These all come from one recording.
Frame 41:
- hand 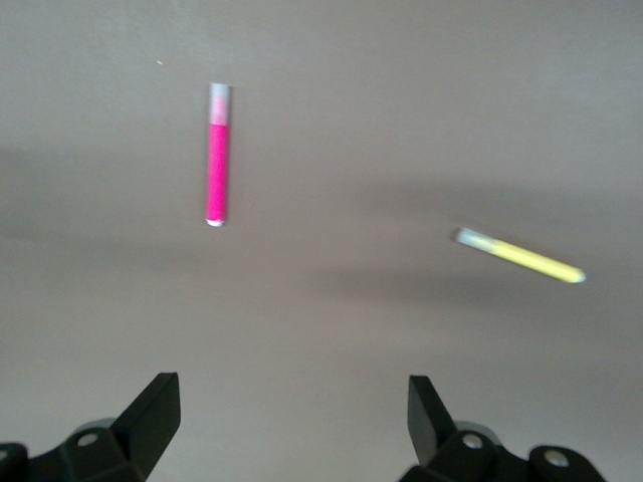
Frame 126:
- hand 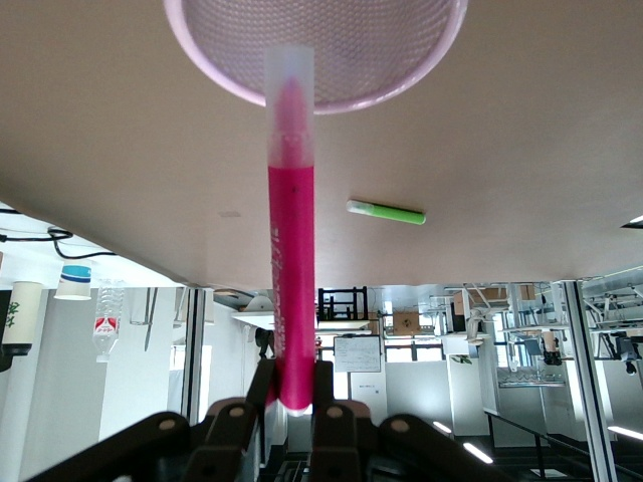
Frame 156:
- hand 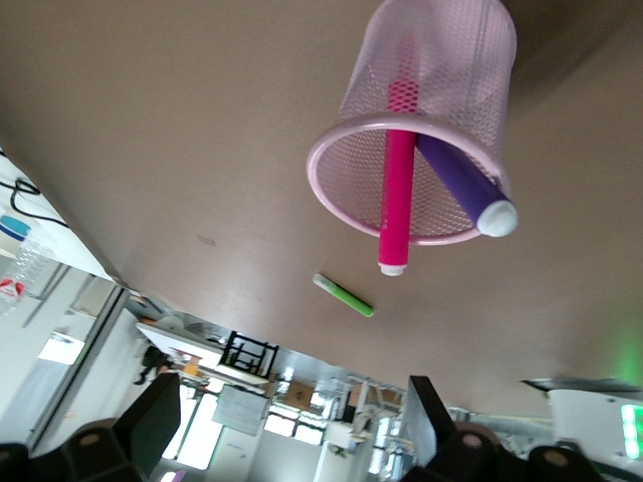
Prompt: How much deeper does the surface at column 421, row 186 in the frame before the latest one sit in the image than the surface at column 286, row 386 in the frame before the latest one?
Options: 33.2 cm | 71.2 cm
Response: 33.2 cm

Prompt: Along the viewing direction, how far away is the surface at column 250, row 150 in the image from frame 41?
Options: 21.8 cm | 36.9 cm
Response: 36.9 cm

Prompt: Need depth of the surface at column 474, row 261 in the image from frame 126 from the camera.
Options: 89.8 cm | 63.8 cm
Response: 89.8 cm

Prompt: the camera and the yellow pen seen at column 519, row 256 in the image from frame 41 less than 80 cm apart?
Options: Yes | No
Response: Yes

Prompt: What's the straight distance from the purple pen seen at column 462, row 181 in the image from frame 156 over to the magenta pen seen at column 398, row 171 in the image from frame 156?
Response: 2.9 cm

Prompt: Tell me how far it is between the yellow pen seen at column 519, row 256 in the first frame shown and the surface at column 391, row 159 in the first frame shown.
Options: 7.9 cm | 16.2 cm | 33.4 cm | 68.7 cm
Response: 16.2 cm

